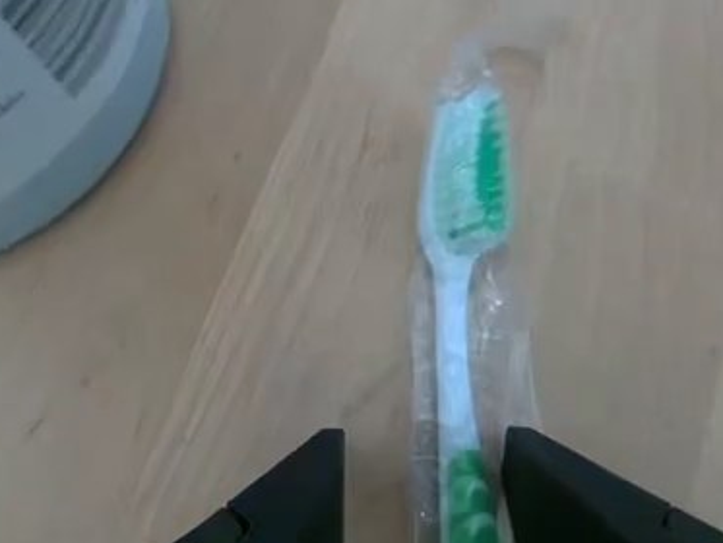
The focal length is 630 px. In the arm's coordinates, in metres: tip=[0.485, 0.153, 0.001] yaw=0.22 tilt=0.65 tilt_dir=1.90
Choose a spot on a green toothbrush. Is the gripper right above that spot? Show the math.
Green toothbrush: at (464, 315)
Where the gripper would land: (421, 449)
Offset right in the image ≈ 0.007 m
Offset up in the image ≈ 0.022 m
Image right, in the arm's axes = (cos(yaw), sin(yaw)) = (cos(0.22), sin(0.22)) = (0.976, 0.218)
Image up, in the arm's axes = (-sin(yaw), cos(yaw)) = (-0.218, 0.976)
Move = offset right × image right + offset up × image up = 0.007 × (0.976, 0.218) + 0.022 × (-0.218, 0.976) = (0.002, 0.023) m
New position = tip + move = (0.485, 0.153) + (0.002, 0.023) = (0.487, 0.176) m
Length of the move = √(0.002² + 0.023²) = 0.023 m
Lined up (within 0.02 m)? 0.023 ≥ 0.02, so no
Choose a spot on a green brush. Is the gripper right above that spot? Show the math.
Green brush: at (460, 353)
Where the gripper would land: (421, 449)
Offset right in the image ≈ 0.006 m
Offset up in the image ≈ 0.015 m
Image right, in the arm's axes = (cos(yaw), sin(yaw)) = (cos(0.22), sin(0.22)) = (0.976, 0.218)
Image up, in the arm's axes = (-sin(yaw), cos(yaw)) = (-0.218, 0.976)
Move = offset right × image right + offset up × image up = 0.006 × (0.976, 0.218) + 0.015 × (-0.218, 0.976) = (0.003, 0.016) m
New position = tip + move = (0.485, 0.153) + (0.003, 0.016) = (0.488, 0.169) m
Length of the move = √(0.003² + 0.016²) = 0.016 m
Lined up (within 0.02 m)? 0.016 < 0.02, so yes
